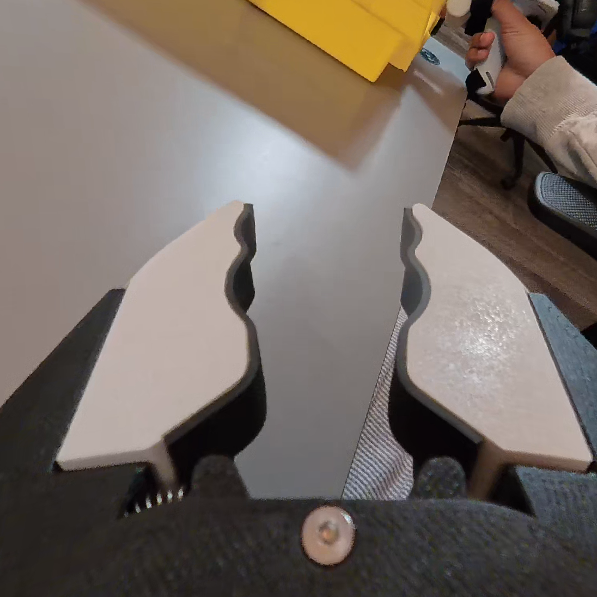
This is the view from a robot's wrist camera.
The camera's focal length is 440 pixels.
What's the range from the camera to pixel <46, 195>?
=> Close to 190 mm.
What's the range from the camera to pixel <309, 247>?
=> Close to 235 mm.
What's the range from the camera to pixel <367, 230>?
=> Close to 262 mm.
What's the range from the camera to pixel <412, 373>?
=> Close to 75 mm.
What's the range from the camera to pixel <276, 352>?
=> Close to 194 mm.
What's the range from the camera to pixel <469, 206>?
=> Close to 1777 mm.
